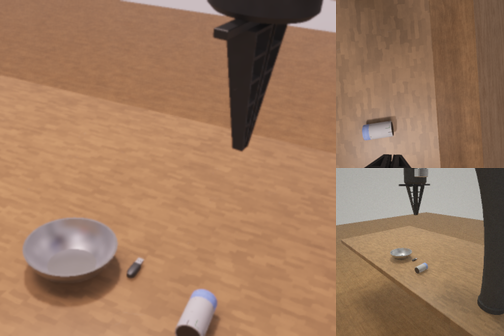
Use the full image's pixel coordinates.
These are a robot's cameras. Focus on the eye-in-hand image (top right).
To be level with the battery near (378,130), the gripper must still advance 24.9 centimeters.
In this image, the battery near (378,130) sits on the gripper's left.
